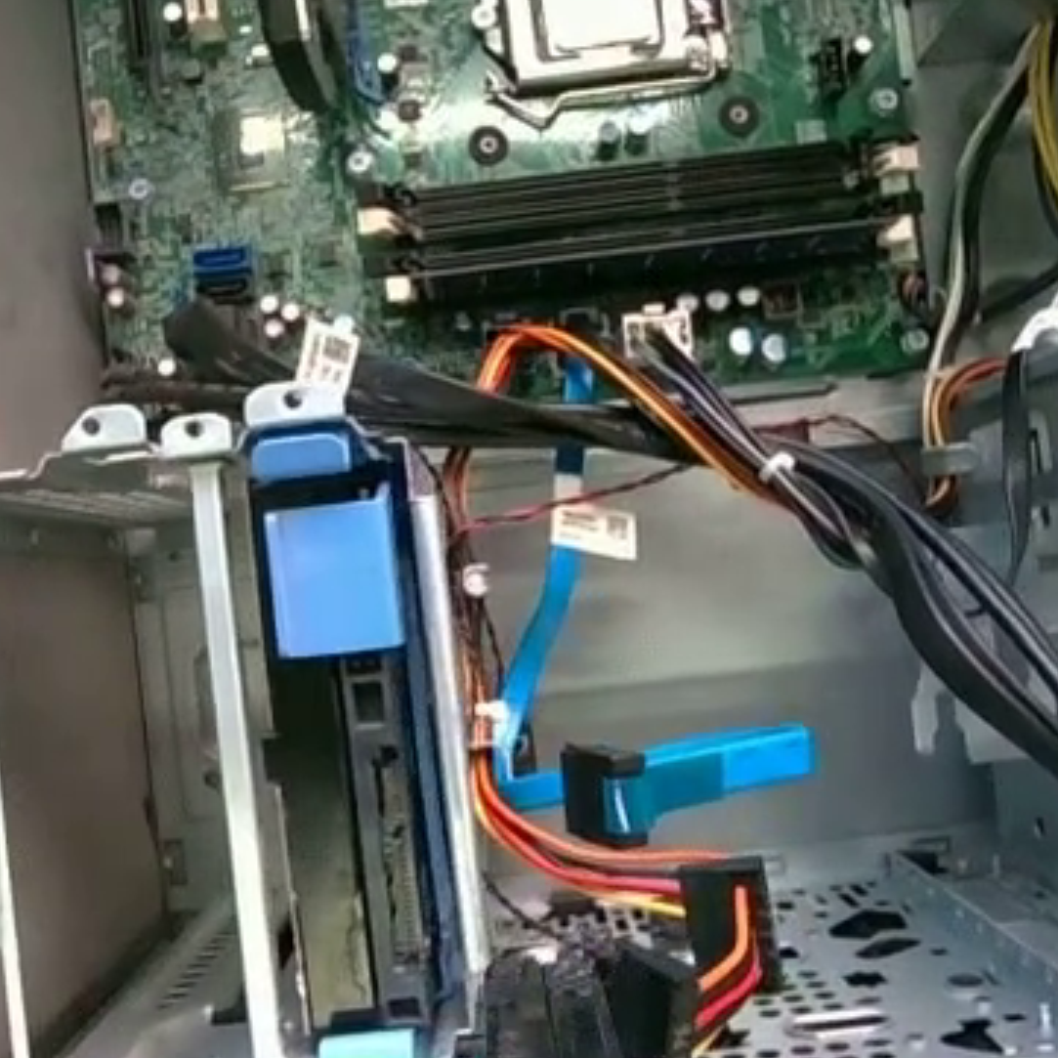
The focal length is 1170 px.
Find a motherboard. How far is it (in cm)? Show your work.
Location: (438, 92)
Edges: (83, 109), (904, 109)
Span in the image = 904 - 83 = 821 px
Real span ≈ 24.4 cm
Depth = focal length * real span / span in the image = 1170 * 24.4 / 821 = 34.8 cm
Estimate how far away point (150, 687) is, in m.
0.357
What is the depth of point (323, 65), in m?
0.304
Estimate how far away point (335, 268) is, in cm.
34.6
